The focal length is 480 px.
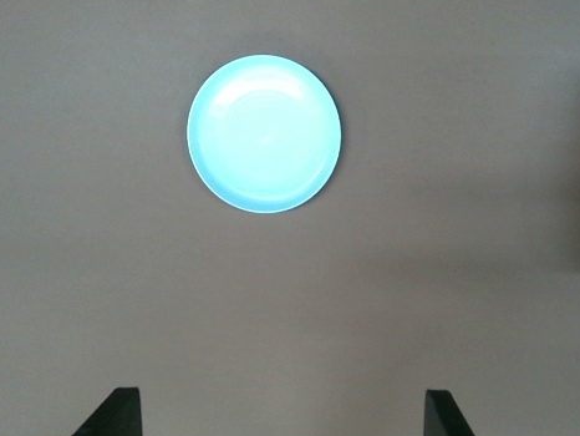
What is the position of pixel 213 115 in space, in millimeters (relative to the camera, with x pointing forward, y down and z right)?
(591, -123, -92)

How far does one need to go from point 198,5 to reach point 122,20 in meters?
0.095

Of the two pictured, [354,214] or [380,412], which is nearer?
[354,214]

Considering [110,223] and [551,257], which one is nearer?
[551,257]

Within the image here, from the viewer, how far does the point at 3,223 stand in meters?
0.663

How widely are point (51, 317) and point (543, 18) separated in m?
0.731

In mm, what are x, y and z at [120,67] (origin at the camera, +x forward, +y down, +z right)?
(602, -182, -206)

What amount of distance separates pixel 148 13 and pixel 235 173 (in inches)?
8.41

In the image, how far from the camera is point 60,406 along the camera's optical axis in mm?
711

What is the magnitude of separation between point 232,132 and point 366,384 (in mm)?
376

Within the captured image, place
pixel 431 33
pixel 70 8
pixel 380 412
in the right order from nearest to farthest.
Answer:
pixel 431 33, pixel 70 8, pixel 380 412

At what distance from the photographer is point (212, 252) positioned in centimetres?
63.5

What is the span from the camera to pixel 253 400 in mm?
671

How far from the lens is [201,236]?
2.074ft

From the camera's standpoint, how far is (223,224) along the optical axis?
2.051ft

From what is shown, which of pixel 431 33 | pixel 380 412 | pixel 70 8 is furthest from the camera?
pixel 380 412

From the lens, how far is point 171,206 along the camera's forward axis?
0.629 meters

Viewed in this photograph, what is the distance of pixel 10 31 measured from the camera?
61.1cm

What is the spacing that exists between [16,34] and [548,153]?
0.659 metres

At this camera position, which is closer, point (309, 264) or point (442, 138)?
point (442, 138)

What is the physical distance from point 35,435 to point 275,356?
0.395 meters

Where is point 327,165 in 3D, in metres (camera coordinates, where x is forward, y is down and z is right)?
(0.580, -0.063, 0.046)

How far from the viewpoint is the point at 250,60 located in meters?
0.567
